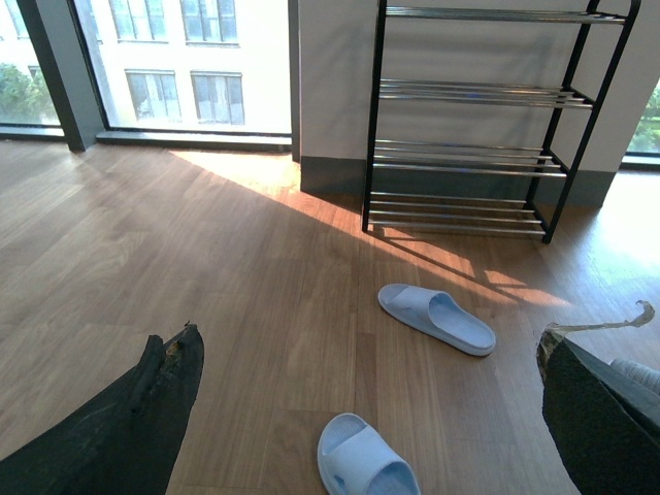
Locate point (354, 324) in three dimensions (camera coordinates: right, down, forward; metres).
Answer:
(0.050, 0.142, 0.823)

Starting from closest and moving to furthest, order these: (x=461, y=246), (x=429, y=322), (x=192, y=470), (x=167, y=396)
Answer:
(x=167, y=396), (x=192, y=470), (x=429, y=322), (x=461, y=246)

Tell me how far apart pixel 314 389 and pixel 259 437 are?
12.0 centimetres

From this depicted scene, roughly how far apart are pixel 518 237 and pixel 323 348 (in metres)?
0.663

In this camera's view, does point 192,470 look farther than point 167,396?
Yes

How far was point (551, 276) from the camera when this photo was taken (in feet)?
3.157

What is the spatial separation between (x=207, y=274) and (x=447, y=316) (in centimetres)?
53.5

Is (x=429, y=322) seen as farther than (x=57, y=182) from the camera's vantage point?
No

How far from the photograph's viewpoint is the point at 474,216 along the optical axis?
1.232 m

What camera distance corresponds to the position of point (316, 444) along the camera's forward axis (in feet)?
2.044

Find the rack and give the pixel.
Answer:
[464,155]

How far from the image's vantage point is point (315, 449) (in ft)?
2.023

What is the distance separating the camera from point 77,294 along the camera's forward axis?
2.921 feet

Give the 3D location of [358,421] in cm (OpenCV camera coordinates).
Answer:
(4.4, 25.5, 62.3)

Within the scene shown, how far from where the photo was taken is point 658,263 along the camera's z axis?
3.321 feet

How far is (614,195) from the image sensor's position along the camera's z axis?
1.349 metres

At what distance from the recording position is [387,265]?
988mm

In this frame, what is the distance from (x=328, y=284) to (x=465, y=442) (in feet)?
1.402
